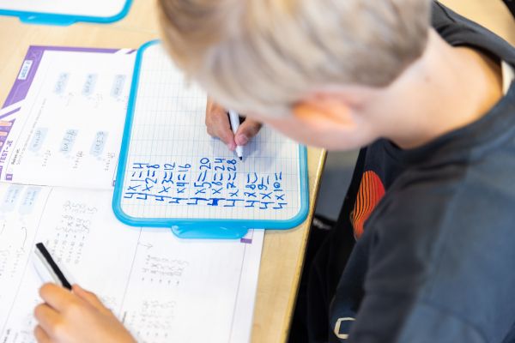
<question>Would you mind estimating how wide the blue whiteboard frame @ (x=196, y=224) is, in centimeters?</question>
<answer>23.5 centimeters</answer>
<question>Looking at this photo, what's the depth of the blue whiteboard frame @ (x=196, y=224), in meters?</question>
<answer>0.946 meters</answer>
